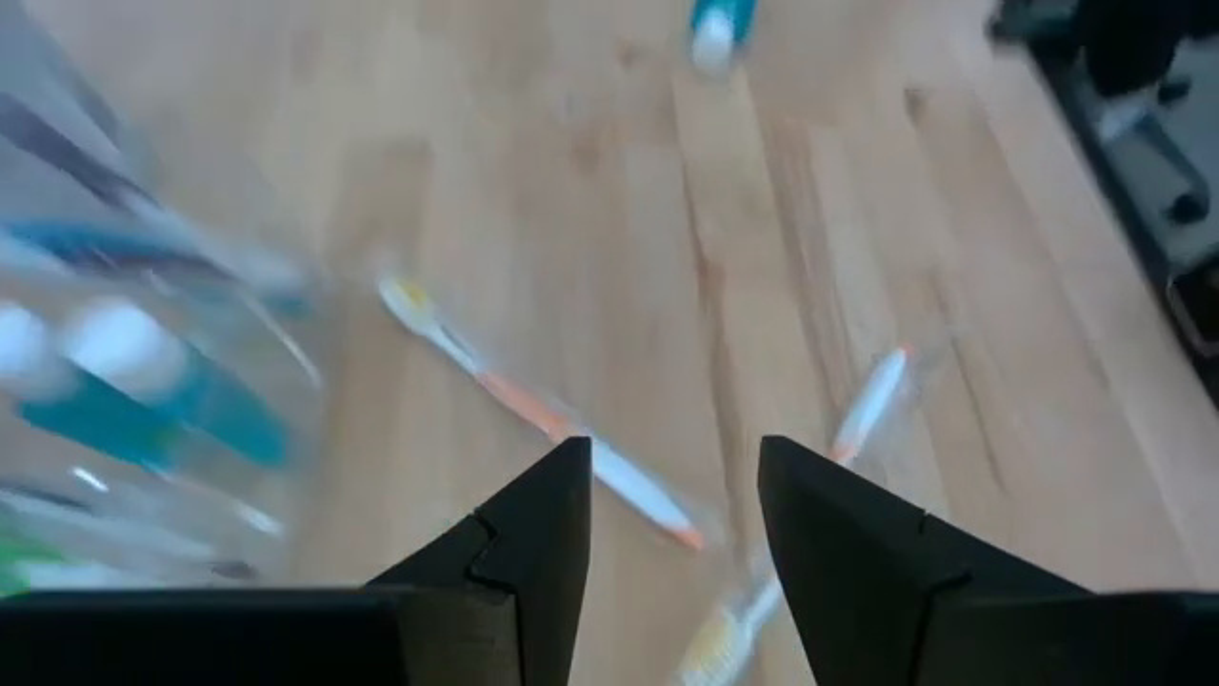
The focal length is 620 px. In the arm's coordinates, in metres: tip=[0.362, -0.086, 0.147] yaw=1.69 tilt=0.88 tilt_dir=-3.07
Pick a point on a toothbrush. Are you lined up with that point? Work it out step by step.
Toothbrush: at (408, 303)
Where the gripper would land if it went straight down: (623, 591)
Offset right in the image: about -0.099 m
Offset up in the image: about 0.123 m
Image right, in the arm's axes = (cos(yaw), sin(yaw)) = (cos(1.69), sin(1.69)) = (-0.119, 0.993)
Image up, in the arm's axes = (-sin(yaw), cos(yaw)) = (-0.993, -0.119)
Move = offset right * image right + offset up * image up = -0.099 * (-0.119, 0.993) + 0.123 * (-0.993, -0.119) = (-0.110, -0.113) m
Goal = tip + move = (0.362, -0.086) + (-0.110, -0.113) = (0.252, -0.199) m
Length of the move = sqrt((-0.110)^2 + (-0.113)^2) = 0.158 m
Lined up (within 0.02 m)? 0.158 >= 0.02, so no
